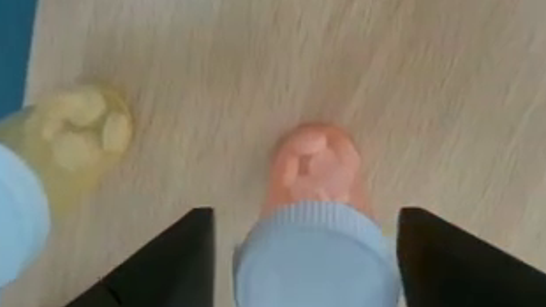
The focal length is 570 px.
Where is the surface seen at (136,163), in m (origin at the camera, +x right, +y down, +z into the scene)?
(-0.036, 0.002, 0.149)

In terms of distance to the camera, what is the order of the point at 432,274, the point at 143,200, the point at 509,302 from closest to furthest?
the point at 509,302, the point at 432,274, the point at 143,200

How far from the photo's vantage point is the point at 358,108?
14.2 centimetres

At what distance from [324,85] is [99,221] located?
70 millimetres

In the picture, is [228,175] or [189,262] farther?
[228,175]

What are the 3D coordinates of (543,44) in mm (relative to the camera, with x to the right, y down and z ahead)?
(63, -25, 134)

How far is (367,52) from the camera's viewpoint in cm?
13.8

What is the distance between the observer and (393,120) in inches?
5.58

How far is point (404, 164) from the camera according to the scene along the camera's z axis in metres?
0.144

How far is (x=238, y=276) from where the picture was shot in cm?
9.2

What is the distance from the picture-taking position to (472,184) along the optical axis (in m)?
0.145

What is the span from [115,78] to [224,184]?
1.52 inches

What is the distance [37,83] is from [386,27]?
88 millimetres

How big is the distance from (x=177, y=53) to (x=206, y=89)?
0.44 inches

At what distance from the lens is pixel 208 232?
9.5 centimetres

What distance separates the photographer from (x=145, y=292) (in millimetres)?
72

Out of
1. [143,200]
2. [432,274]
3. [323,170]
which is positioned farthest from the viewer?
[143,200]

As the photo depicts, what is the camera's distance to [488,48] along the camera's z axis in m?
0.135

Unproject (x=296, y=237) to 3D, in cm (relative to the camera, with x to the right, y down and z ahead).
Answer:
(0.4, 1.3, 9.0)

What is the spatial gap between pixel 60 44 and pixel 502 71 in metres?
0.108

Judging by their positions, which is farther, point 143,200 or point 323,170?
point 143,200

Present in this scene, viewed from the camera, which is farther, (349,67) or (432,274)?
(349,67)

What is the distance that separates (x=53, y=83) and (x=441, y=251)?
0.343ft
